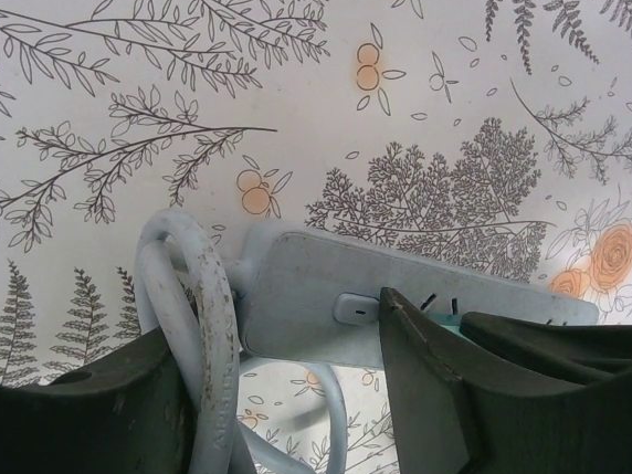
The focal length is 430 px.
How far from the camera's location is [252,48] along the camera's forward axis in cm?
14.2

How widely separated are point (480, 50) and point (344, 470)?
186mm

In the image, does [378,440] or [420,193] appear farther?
[378,440]

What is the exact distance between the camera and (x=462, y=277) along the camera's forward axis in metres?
0.165

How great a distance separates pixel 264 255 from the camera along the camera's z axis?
0.129 m

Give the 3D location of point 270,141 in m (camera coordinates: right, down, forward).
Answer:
(-0.016, -0.033, 0.152)

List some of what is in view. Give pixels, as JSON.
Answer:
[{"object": "white cable", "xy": [213, 338]}]

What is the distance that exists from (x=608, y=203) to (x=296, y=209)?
0.593ft

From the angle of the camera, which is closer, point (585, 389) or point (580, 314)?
point (585, 389)

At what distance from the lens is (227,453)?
0.282 ft

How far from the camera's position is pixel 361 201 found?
173 millimetres

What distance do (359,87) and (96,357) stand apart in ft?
0.438

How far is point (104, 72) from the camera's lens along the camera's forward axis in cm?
12.6

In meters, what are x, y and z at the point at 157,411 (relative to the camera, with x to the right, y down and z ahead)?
(-0.028, 0.031, 0.075)

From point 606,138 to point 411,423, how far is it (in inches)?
7.90

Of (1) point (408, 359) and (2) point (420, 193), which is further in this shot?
(2) point (420, 193)

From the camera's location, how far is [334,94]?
0.517ft

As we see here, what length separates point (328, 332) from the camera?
0.144 m
